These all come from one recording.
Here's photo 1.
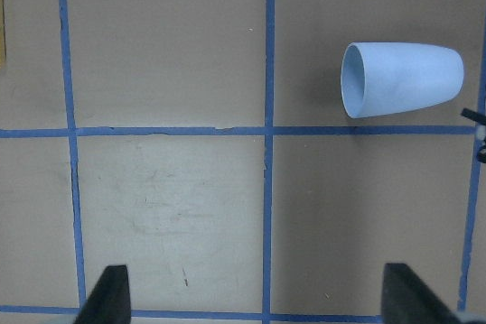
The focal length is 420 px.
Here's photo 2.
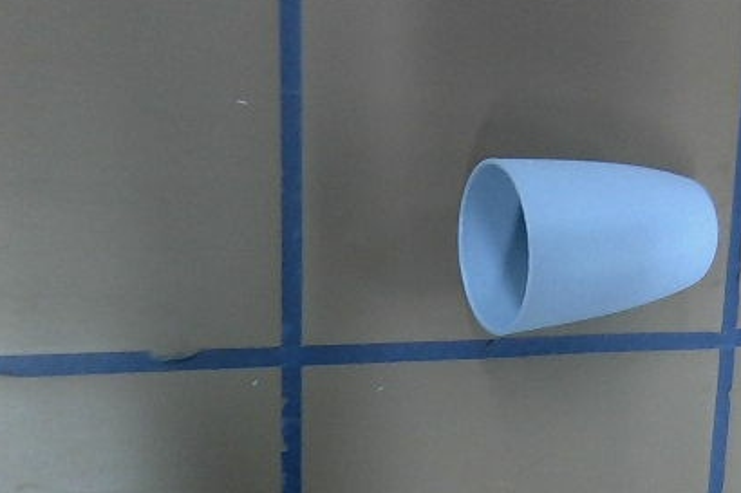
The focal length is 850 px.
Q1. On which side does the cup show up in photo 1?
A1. right

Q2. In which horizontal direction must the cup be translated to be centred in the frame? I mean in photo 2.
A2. left

